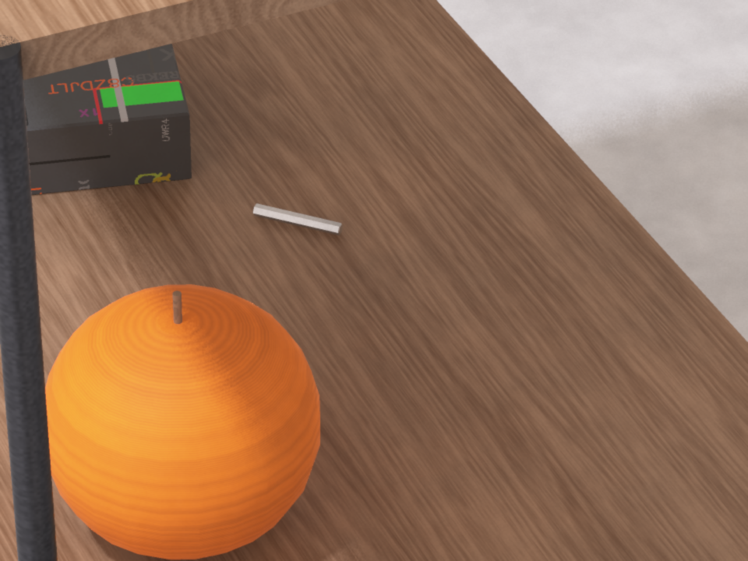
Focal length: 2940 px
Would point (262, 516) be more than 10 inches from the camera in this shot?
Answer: Yes
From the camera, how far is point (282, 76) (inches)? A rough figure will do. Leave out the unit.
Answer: 42
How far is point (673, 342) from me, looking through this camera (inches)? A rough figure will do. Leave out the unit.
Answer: 38
